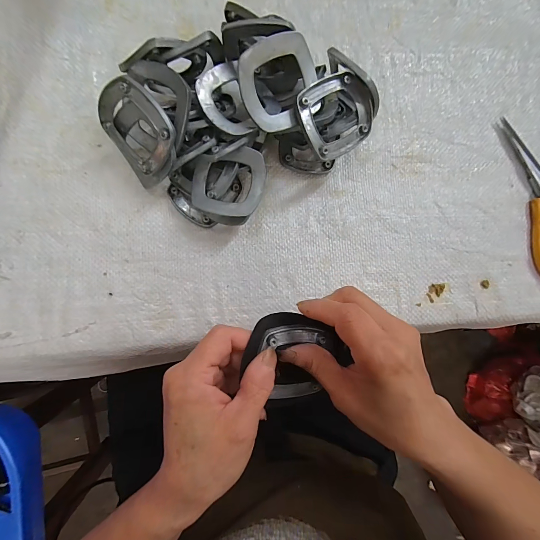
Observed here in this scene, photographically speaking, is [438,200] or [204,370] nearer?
[204,370]

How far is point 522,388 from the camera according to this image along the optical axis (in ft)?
2.867

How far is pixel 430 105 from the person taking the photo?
299 millimetres

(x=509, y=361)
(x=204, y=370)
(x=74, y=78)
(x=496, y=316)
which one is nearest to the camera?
(x=204, y=370)

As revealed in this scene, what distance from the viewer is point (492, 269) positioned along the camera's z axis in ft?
0.932

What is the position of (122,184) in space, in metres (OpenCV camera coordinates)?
(-0.134, -0.077, 0.259)

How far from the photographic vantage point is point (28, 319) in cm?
23.7

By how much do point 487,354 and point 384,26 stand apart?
3.609ft

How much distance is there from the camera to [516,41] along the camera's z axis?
0.314 metres

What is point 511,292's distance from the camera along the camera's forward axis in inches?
11.15

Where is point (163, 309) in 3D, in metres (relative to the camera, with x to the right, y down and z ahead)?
(-0.095, 0.036, 0.251)

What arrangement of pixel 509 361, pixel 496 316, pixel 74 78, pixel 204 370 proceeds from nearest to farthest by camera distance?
pixel 204 370 < pixel 74 78 < pixel 496 316 < pixel 509 361

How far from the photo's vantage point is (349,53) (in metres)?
0.294

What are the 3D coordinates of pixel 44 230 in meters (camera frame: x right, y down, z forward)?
(-0.198, -0.035, 0.247)

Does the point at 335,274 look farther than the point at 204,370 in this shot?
Yes

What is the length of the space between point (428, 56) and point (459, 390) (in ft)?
3.551

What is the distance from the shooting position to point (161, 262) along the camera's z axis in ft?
0.836

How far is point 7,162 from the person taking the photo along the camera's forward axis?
0.245m

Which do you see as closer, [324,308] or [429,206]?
[324,308]

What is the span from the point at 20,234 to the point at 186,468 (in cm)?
23.9

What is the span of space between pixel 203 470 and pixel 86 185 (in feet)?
0.817

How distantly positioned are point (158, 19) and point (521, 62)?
0.375 m

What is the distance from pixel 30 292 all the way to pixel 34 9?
254 mm
